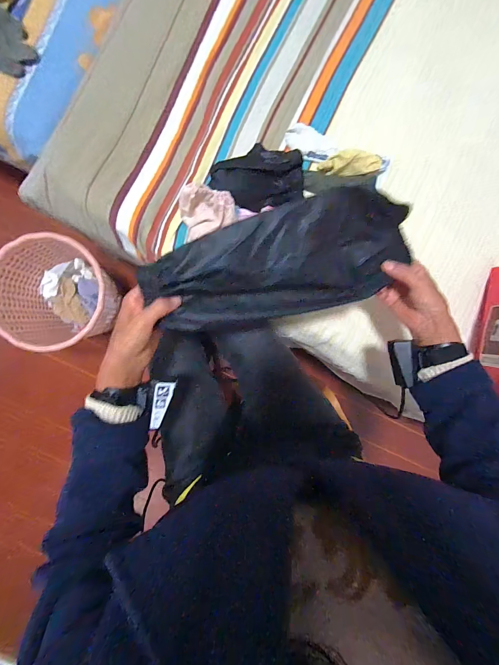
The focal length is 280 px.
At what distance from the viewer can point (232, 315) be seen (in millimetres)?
380

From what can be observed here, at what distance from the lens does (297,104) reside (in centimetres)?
53.9

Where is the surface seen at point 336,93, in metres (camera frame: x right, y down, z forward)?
(0.166, -0.455, 0.541)

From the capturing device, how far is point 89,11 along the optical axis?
53.3 centimetres

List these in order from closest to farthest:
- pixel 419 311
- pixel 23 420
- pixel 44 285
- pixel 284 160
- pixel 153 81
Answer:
1. pixel 419 311
2. pixel 284 160
3. pixel 153 81
4. pixel 44 285
5. pixel 23 420

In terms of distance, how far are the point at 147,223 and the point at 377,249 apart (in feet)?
1.325

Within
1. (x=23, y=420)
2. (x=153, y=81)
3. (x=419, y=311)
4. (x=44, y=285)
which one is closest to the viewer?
(x=419, y=311)

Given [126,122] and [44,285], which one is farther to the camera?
[44,285]

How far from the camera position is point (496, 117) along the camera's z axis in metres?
0.562

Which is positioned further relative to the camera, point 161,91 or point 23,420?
point 23,420

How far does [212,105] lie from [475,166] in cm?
53.4

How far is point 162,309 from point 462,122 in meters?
0.696

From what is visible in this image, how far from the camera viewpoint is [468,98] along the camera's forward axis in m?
0.565

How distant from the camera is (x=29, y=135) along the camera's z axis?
1.845 ft

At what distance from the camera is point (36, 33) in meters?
0.527

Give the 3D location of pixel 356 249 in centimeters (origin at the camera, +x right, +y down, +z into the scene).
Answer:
(14.0, -10.8, 37.2)

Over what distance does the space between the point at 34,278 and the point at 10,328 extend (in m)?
0.142

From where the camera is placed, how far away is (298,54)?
0.538 meters

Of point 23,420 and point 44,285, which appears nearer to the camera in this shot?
point 44,285

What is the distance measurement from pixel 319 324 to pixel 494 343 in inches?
11.41

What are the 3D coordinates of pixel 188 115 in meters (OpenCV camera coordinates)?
(-0.117, -0.419, 0.549)

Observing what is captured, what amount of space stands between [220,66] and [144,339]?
55.5 cm

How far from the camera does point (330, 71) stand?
0.538 m
